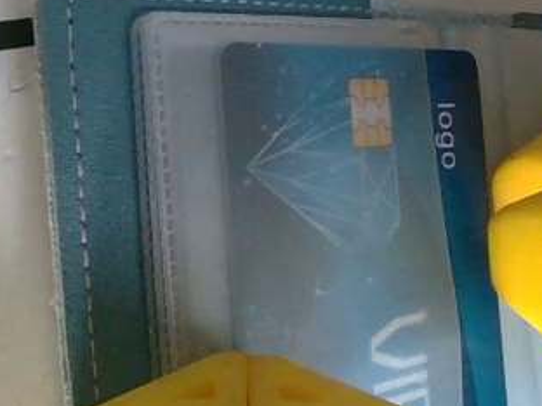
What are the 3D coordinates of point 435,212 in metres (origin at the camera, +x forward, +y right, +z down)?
(0.120, 0.028, 0.001)

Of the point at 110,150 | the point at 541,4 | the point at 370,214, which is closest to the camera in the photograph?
the point at 110,150

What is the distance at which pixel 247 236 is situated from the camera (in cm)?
9.9

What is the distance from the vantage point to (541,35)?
144 millimetres

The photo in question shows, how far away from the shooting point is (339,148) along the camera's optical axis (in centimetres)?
10.8

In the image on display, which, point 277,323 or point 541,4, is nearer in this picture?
point 277,323

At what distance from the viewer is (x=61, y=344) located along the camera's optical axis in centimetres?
9.2

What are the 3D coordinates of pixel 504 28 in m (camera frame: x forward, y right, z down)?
(0.137, 0.047, -0.035)

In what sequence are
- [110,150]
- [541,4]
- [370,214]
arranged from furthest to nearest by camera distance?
[541,4]
[370,214]
[110,150]

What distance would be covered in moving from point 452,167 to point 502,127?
0.066 ft

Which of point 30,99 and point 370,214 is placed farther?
point 370,214

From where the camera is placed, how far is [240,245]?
0.10 metres

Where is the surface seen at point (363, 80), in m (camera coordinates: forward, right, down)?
(0.111, 0.015, -0.020)

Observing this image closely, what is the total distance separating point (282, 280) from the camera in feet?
0.34

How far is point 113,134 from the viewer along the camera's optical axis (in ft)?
0.29

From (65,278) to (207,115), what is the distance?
1.16 inches

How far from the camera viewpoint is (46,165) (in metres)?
0.09

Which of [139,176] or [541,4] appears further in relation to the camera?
[541,4]

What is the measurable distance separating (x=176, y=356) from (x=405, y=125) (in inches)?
2.12

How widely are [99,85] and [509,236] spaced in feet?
0.21

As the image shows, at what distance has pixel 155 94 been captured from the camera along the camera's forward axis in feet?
0.30

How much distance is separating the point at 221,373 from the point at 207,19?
0.159 ft

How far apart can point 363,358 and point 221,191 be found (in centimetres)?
3.6
